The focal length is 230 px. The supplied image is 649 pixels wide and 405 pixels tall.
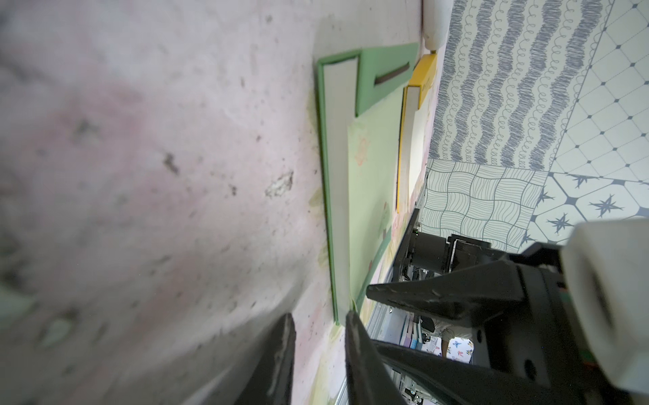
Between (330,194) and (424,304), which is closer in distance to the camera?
(330,194)

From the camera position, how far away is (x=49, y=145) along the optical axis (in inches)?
1.23

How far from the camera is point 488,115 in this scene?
558 millimetres

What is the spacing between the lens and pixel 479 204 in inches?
25.07

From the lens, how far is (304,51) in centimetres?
7.3

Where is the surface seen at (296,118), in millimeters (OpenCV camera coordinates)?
(-7, -25, 76)

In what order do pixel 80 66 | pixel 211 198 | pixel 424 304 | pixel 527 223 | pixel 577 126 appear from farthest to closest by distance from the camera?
pixel 527 223
pixel 577 126
pixel 424 304
pixel 211 198
pixel 80 66

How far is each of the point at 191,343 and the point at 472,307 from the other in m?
0.143

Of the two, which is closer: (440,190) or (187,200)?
(187,200)

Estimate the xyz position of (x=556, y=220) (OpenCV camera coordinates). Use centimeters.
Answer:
(59.4, 5.4, 56.7)

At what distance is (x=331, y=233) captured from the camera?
0.113 meters

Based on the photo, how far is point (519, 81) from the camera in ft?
1.673

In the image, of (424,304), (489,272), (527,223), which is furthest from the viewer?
(527,223)

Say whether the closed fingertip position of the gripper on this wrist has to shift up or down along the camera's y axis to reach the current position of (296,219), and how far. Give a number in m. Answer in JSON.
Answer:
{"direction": "up", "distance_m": 0.042}

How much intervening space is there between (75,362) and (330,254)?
0.096 m

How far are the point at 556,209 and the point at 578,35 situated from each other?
353mm

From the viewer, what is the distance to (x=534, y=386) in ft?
0.303

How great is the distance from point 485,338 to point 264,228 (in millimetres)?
154

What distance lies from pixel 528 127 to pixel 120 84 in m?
0.731

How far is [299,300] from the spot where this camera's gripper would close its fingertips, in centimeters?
1.4

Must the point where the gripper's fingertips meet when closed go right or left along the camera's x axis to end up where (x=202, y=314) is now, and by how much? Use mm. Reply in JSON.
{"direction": "left", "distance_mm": 30}

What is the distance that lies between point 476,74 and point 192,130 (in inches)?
27.10

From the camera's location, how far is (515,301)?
0.373 feet

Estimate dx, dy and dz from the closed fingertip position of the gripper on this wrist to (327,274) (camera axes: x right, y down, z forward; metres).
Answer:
(0.004, -0.010, 0.032)

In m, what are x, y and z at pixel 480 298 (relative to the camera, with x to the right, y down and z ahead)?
(0.085, 0.050, 0.119)

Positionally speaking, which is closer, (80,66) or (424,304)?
(80,66)

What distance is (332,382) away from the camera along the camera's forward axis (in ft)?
0.567
